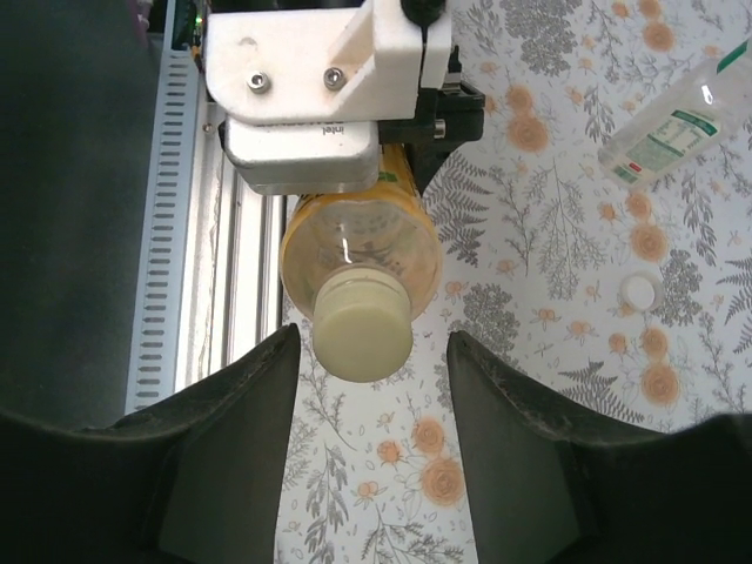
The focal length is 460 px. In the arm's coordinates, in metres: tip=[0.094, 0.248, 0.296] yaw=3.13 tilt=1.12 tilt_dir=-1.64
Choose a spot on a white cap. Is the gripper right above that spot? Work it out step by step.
White cap: at (361, 308)
Going straight down, the gripper lands at: (372, 339)
Offset right in the image ≈ -0.005 m
Offset up in the image ≈ 0.006 m
Image right, in the arm's axes = (cos(yaw), sin(yaw)) = (cos(3.13), sin(3.13)) = (-1.000, 0.012)
Image up, in the arm's axes = (-sin(yaw), cos(yaw)) = (-0.012, -1.000)
Move = offset right × image right + offset up × image up = -0.005 × (-1.000, 0.012) + 0.006 × (-0.012, -1.000) = (0.005, -0.006) m
Target = tip + move = (0.094, 0.248) + (0.005, -0.006) = (0.099, 0.242) m
Length of the move = √(0.005² + (-0.006)²) = 0.008 m
Lined up (within 0.02 m)? 0.008 < 0.02, so yes
